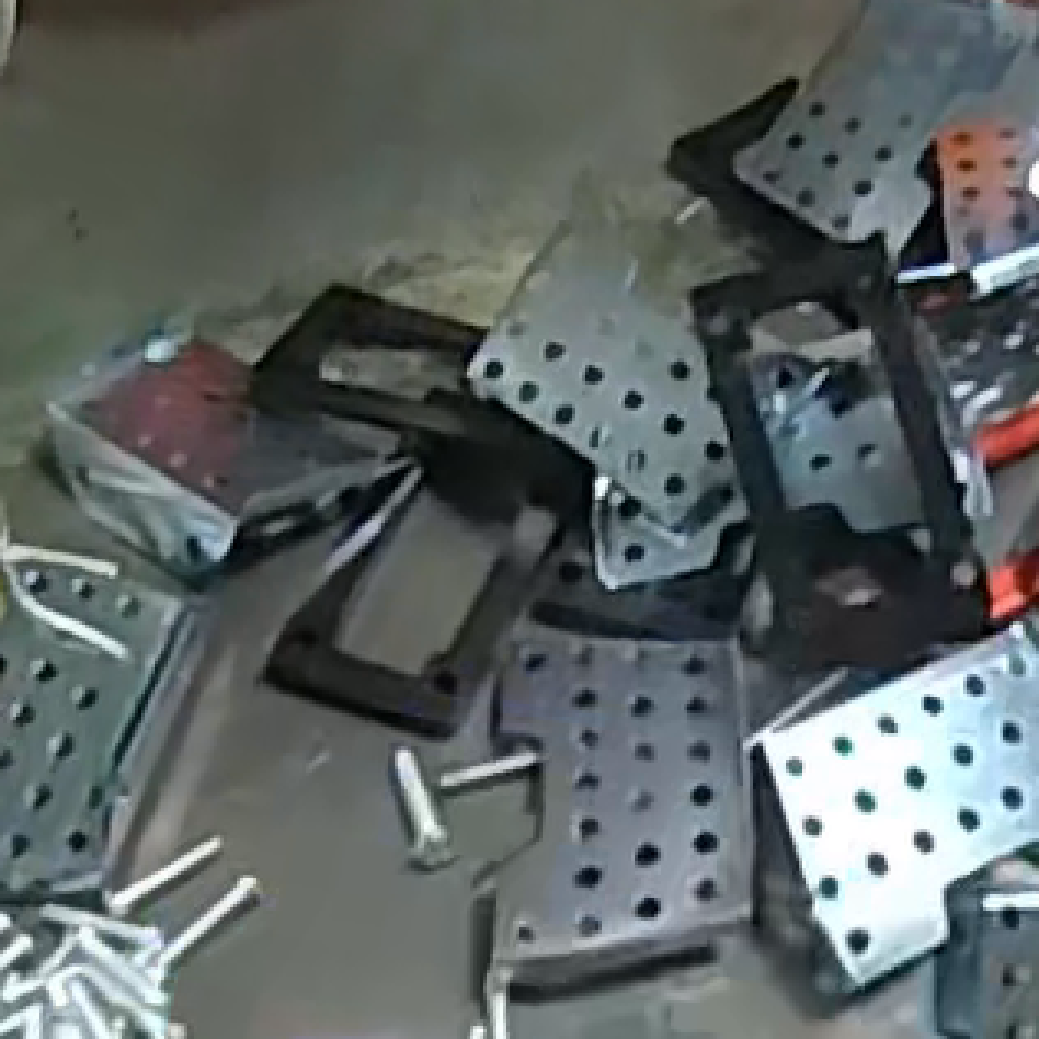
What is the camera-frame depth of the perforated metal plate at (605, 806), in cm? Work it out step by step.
Edge pixels: (563, 630), (563, 983)
Real size across the view ≈ 6.5 cm
Size in pixels = 983 - 630 = 353 px
Focal length ≈ 1980 px
Depth = focal length × real size / size in pixels = 1980 × 6.5 / 353 = 36.5 cm
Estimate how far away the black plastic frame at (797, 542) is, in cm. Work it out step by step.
Edge pixels: (794, 258), (889, 671)
Real size across the view ≈ 8.3 cm
Size in pixels = √((889 - 794)² + (671 - 258)²) = 424 px
Depth = focal length × real size / size in pixels = 1980 × 8.3 / 424 = 38.8 cm
